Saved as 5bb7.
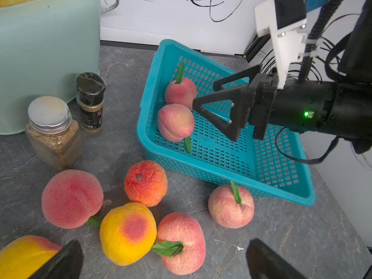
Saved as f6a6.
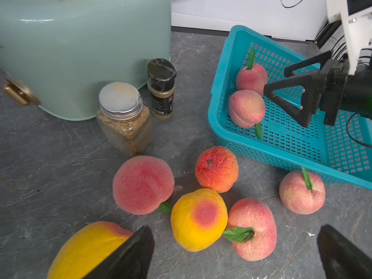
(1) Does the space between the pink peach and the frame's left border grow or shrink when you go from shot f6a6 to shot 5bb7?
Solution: Shrink
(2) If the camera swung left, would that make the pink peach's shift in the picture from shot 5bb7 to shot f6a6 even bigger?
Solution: Yes
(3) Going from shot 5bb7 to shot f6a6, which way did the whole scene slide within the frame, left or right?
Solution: Right
